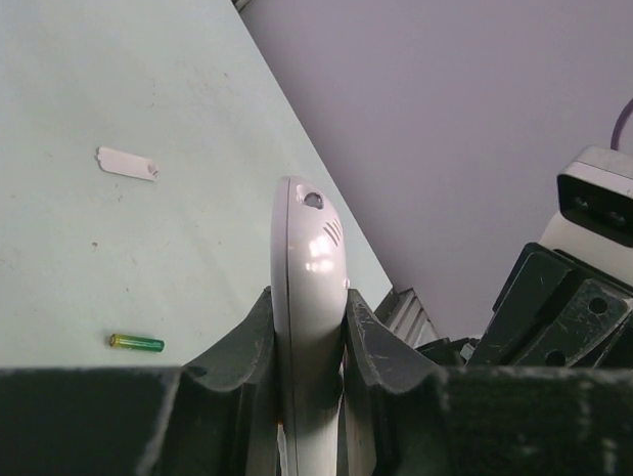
Given 1000 millimetres, is the spot at (470, 258) nearer the camera than that? Format: JSON
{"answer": true}
Estimate how far from the lens the spot at (236, 195) is. Answer in millimeters. Format: JSON
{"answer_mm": 526}
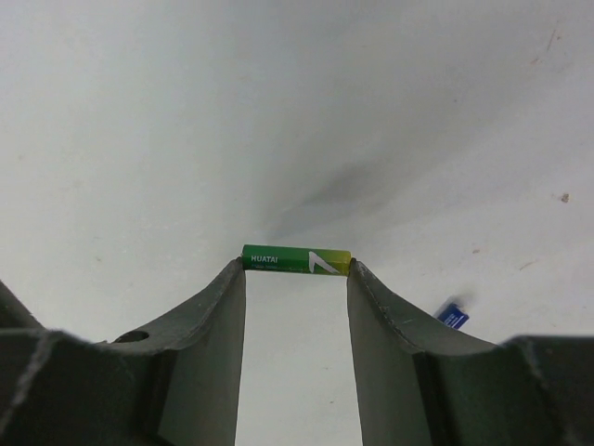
Given 60 millimetres, is the spot at (452, 31) nearer the camera than that? Format: JSON
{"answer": false}
Estimate how far from the lens the spot at (335, 346) is. Answer in millimeters. Format: JSON
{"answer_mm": 189}
